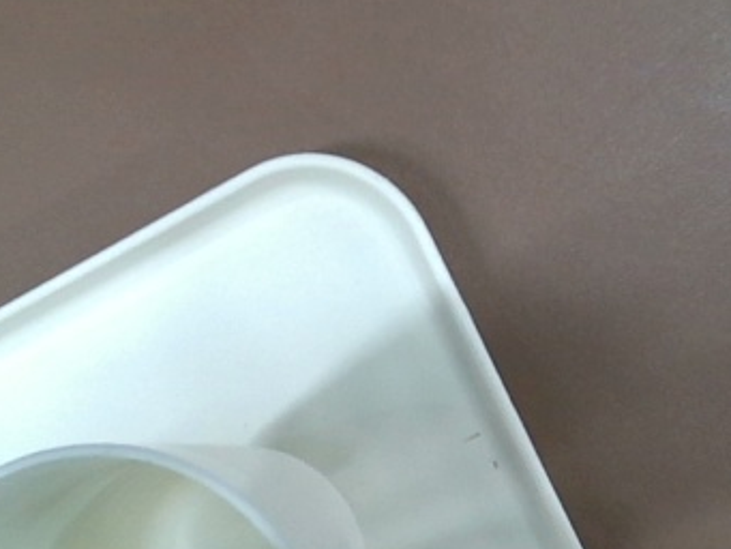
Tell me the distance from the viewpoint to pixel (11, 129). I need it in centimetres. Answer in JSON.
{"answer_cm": 23.9}

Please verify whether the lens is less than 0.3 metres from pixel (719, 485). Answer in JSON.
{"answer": true}

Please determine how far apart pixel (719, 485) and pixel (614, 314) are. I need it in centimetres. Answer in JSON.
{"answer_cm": 5.0}

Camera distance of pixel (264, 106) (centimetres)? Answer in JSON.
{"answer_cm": 22.2}

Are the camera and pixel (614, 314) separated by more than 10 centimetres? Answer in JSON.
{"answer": true}

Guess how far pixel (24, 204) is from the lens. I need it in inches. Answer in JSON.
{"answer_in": 9.4}

